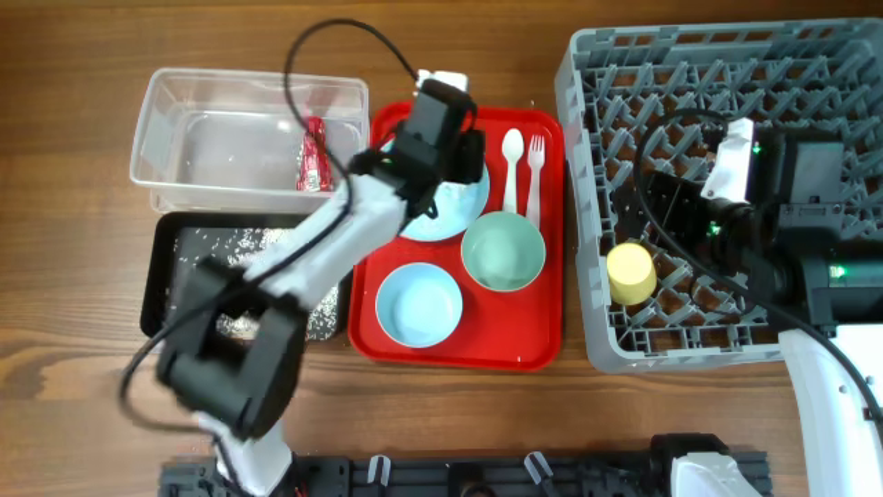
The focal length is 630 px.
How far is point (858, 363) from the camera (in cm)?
41.3
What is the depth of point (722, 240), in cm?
55.2
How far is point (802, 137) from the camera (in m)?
0.46
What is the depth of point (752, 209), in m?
0.55
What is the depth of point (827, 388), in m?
0.42
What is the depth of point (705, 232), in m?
0.56
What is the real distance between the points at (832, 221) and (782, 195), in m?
0.04
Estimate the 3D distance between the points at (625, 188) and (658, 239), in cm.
8.4
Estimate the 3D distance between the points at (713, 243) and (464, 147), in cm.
31.8
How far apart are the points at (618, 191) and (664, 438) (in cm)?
28.7
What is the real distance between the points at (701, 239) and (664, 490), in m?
0.30
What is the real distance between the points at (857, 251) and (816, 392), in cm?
10.1
